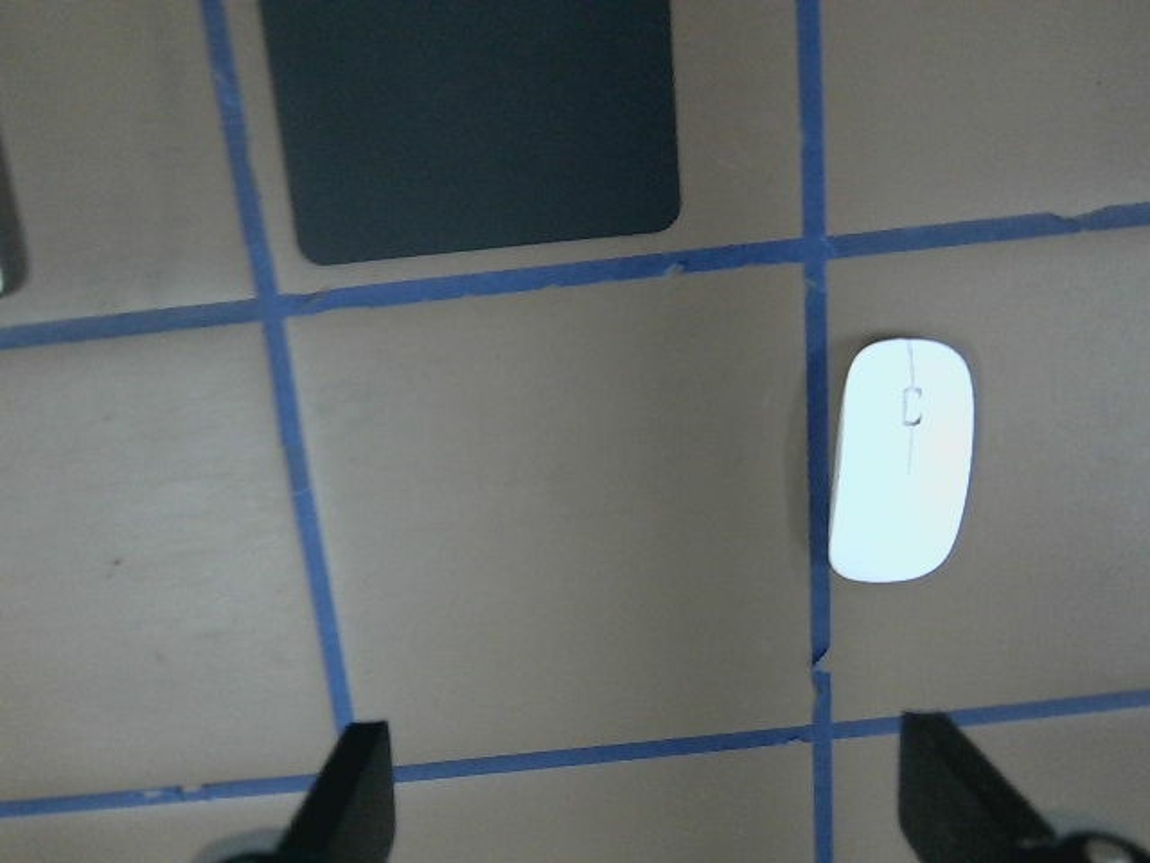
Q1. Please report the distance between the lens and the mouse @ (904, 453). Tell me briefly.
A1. Measured from the camera, the mouse @ (904, 453) is 369 mm away.

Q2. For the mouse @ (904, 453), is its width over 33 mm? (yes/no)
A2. yes

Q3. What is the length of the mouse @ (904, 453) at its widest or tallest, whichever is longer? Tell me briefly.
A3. The true length of the mouse @ (904, 453), not its pixel size, is 115 mm.

